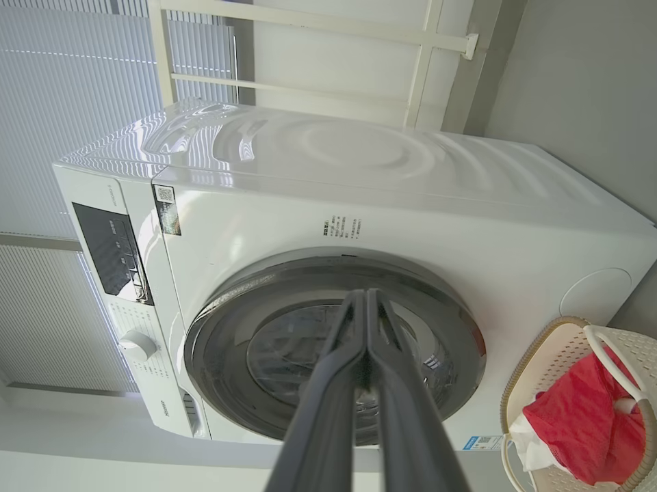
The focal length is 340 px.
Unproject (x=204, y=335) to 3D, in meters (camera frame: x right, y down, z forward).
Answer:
(-0.177, 0.128, 0.482)

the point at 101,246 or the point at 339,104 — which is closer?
the point at 101,246

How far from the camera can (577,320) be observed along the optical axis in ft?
1.390

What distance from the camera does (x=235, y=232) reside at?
1.444 ft

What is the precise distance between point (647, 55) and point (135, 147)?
2.696ft

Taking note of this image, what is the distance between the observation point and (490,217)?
414 mm

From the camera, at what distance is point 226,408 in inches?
22.75

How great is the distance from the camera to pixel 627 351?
0.368 metres

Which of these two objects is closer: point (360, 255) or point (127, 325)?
point (360, 255)

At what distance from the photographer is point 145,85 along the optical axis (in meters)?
1.322

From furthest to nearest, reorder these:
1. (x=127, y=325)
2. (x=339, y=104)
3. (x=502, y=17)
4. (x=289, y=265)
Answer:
(x=339, y=104) → (x=502, y=17) → (x=127, y=325) → (x=289, y=265)

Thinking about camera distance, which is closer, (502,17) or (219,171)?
(219,171)

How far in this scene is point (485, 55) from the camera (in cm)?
101.7

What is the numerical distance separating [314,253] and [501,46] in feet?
3.231

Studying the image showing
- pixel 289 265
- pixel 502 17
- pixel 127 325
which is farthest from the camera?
pixel 502 17

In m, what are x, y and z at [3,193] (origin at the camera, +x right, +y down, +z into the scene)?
(-1.383, -0.222, 1.501)

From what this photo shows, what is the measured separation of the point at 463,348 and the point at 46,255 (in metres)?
1.891

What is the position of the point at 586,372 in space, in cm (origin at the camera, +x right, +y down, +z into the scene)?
(37.7, 18.5, 44.2)

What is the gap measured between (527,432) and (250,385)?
48.6 centimetres

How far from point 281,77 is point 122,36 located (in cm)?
57.2

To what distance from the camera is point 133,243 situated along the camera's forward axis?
461 millimetres

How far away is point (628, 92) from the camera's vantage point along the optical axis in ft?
1.812

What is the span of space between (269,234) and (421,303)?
21.7cm
